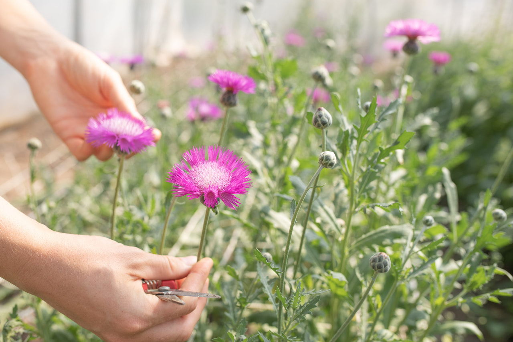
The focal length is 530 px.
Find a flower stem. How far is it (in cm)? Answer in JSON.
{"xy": [289, 246], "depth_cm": 34.4}
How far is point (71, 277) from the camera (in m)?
0.33
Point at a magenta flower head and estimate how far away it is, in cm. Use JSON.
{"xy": [211, 177], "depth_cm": 35.5}
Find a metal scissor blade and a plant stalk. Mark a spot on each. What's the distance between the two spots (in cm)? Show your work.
Metal scissor blade: pixel (182, 293), depth ≈ 34.5 cm
Plant stalk: pixel (115, 197), depth ≈ 43.3 cm
Gap across the image ≈ 8.9 cm
Depth gap = 43.3 - 34.5 = 8.8 cm
Straight-line distance = √(gap across the image² + depth gap²) = √(8.9² + 8.8²) = 12.5 cm
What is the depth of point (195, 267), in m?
0.37
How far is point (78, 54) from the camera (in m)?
0.50
